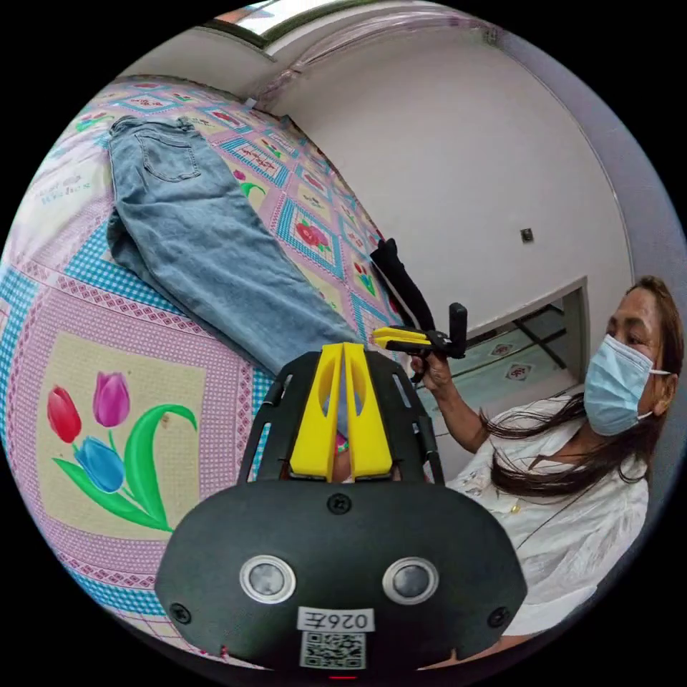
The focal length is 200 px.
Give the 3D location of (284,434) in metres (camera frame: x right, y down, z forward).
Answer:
(-0.024, 0.032, 0.071)

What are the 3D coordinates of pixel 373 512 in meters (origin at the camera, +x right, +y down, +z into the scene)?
(0.007, 0.044, 0.044)

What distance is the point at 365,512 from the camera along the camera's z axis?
44mm

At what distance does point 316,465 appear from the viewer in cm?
6.3

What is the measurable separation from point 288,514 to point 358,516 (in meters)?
0.019

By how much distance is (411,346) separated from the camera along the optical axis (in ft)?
1.108

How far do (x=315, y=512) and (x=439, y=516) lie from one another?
0.114ft

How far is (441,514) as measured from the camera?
4.1 cm

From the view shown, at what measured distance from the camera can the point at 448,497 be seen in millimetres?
45

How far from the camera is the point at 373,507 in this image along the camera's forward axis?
0.045 m

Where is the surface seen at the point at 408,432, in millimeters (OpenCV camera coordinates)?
(25, 33, 73)

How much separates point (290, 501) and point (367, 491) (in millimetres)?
22

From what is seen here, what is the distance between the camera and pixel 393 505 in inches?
1.77

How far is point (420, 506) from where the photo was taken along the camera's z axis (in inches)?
1.73

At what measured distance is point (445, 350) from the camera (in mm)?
350
